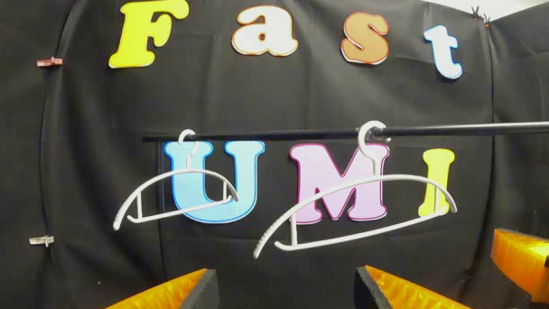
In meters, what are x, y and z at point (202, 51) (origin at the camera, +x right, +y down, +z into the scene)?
(-0.255, -0.403, 0.929)

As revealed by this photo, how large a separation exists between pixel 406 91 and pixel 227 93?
0.635 m

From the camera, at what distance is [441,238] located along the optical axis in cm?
92.9

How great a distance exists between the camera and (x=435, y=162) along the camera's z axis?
0.923 meters

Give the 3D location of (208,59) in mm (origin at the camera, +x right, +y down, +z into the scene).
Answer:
(-233, -371, 930)

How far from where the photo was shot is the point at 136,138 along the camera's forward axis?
35.22 inches

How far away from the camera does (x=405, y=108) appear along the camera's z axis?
0.941 m

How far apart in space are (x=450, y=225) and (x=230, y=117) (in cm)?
93.3

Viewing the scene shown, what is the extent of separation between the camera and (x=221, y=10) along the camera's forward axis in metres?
0.944

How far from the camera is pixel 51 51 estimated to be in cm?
82.5

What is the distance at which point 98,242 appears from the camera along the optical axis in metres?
0.865

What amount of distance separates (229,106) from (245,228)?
45.6cm

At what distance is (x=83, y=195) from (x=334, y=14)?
1203 millimetres

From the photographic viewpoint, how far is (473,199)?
93.7 centimetres

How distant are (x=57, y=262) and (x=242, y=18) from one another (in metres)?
1.259

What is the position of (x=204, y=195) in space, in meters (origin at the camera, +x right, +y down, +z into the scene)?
(-0.222, 0.149, 0.889)

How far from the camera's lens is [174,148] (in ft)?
2.916

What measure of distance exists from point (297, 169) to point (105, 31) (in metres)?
0.938
